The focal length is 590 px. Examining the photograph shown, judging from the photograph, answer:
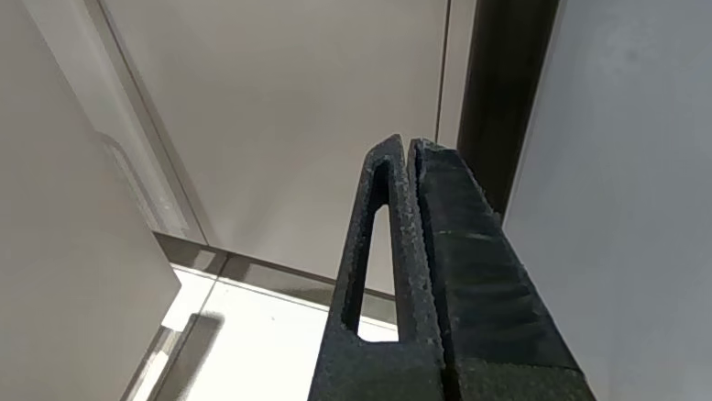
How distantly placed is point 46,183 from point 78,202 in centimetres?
5.5

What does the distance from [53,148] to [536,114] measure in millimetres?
431

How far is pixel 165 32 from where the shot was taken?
0.53m

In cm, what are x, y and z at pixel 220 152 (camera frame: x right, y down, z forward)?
(-15.1, -5.3, 65.2)

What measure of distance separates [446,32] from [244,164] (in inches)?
12.03

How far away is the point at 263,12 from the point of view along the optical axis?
46.9 centimetres

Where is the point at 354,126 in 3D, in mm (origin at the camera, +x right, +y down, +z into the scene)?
(-3, -69, 545)

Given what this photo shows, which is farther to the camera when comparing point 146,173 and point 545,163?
point 146,173

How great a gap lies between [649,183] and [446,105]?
174 millimetres

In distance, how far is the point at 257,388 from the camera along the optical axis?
84.7 centimetres

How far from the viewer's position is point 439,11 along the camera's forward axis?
42.0cm

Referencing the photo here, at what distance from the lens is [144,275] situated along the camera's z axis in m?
0.75

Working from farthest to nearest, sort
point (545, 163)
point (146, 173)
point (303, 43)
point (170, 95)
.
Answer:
1. point (146, 173)
2. point (170, 95)
3. point (303, 43)
4. point (545, 163)

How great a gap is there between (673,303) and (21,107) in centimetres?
56.0

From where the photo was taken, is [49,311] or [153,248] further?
[153,248]

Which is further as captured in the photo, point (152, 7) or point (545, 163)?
point (152, 7)

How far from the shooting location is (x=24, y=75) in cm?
49.0

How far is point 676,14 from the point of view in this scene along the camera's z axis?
0.28 metres

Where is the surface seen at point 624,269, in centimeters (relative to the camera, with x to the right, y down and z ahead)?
(20.6, 5.3, 45.3)

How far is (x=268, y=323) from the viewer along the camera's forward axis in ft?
2.93

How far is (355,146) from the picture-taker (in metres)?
0.57

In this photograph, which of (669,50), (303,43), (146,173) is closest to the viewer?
(669,50)

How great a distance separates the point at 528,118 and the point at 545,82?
42 millimetres
